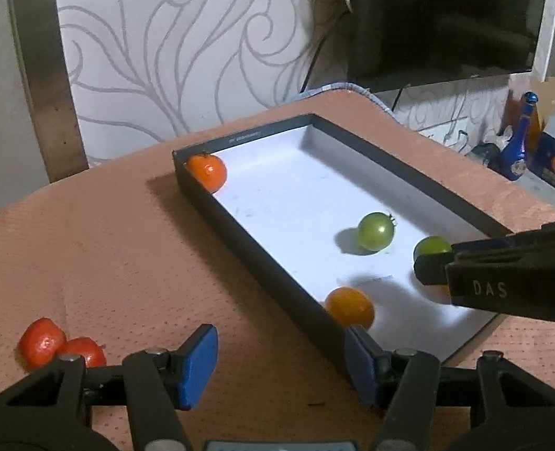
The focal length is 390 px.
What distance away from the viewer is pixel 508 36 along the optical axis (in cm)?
89.1

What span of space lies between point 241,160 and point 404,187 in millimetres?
169

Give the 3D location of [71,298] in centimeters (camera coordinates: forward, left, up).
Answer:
(26.6, 15.8, -5.4)

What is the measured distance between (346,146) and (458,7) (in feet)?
1.971

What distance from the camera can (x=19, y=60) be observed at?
0.355 m

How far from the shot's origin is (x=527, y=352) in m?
0.222

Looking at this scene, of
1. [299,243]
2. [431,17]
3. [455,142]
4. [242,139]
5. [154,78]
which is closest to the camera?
[299,243]

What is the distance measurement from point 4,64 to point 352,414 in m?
0.488

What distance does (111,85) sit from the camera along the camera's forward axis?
1.632 ft

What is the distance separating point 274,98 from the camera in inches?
26.60

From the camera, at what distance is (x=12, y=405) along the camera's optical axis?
0.066 meters

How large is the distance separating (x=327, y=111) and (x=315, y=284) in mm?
365

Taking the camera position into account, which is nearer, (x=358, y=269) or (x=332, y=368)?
(x=332, y=368)

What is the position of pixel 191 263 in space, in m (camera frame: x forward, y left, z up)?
(0.301, 0.067, -0.029)

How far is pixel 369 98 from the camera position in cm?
64.7

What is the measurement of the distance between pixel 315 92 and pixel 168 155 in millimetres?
314

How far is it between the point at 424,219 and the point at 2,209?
17.72 inches

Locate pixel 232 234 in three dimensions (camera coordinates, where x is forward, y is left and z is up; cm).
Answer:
(29.3, 3.4, -0.7)

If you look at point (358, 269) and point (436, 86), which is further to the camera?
point (436, 86)

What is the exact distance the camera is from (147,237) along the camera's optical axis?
12.80 inches

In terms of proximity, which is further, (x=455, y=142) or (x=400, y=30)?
(x=455, y=142)

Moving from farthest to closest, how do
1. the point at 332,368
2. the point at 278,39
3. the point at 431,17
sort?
the point at 431,17, the point at 278,39, the point at 332,368

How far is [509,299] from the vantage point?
0.398ft
